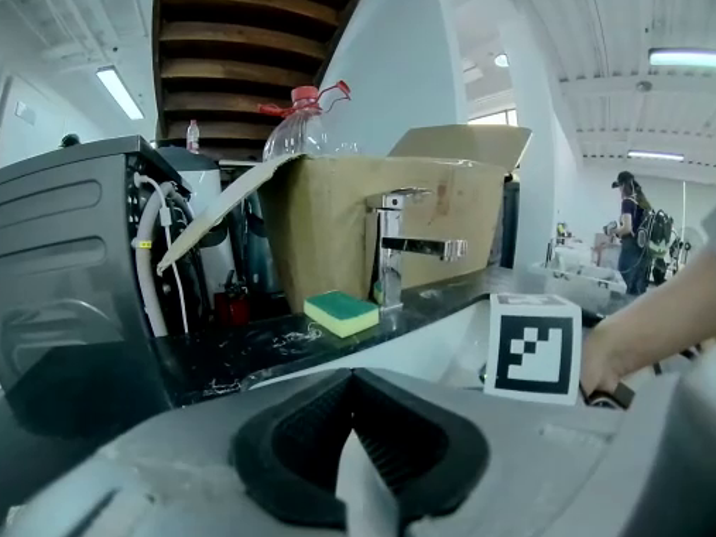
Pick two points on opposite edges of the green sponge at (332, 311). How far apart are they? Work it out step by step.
Real span ≈ 9.8 cm
Edges: (304, 301), (372, 326)
Apparent span = √((372 - 304)² + (326 - 301)²) = 72 px
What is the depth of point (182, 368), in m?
0.17
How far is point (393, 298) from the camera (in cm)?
31.2
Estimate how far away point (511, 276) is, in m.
0.49
